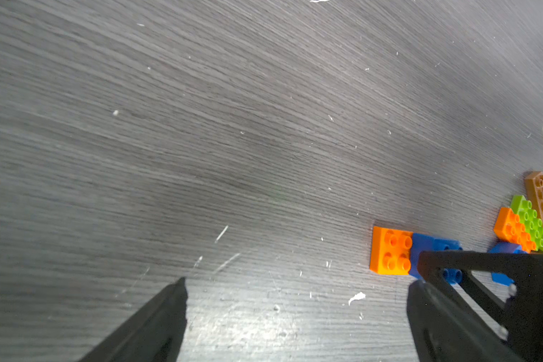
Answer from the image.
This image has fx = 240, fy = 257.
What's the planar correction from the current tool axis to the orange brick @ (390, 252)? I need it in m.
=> right 0.078; down 0.054
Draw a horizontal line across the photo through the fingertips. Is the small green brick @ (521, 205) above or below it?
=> above
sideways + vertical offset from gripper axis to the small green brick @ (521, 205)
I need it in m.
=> right 0.282; down 0.086
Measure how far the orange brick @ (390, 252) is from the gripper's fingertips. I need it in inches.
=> 4.8
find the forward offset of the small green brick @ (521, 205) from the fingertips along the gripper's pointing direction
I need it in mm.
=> 176
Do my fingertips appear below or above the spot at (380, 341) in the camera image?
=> above
